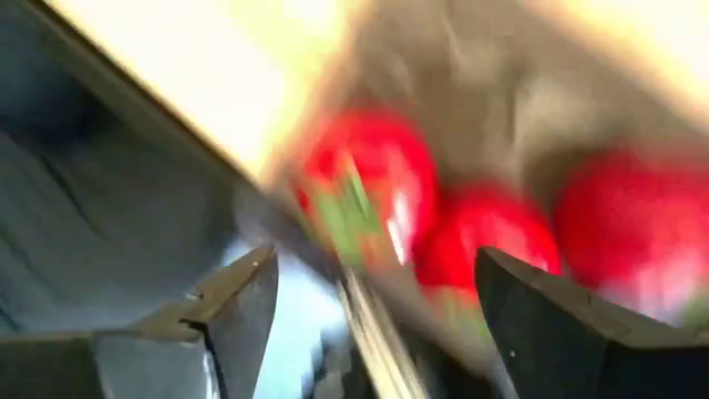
Depth aside, aligning with the tomato @ [366, 183] needs a move of 0.5 centimetres left and 0.5 centimetres up.
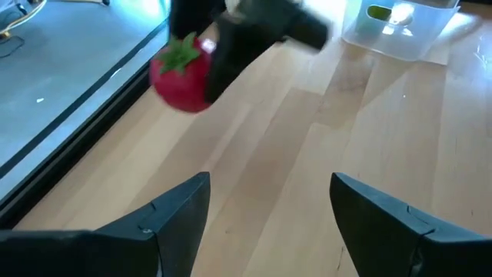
Depth aside, aligning with the red tomato needs a move of 6.7 centimetres left and 2.6 centimetres up.
